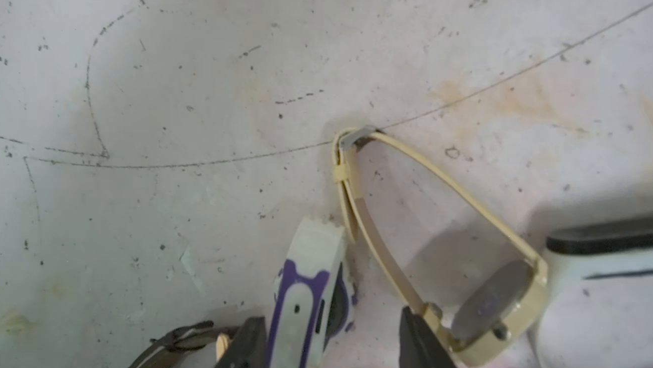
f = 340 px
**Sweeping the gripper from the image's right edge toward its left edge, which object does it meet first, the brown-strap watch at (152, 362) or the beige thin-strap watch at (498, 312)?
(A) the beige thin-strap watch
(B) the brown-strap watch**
A

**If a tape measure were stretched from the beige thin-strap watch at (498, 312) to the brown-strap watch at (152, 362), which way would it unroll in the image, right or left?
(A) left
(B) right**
A

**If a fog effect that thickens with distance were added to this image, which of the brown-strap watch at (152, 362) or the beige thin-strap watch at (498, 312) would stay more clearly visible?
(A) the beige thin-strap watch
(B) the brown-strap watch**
A

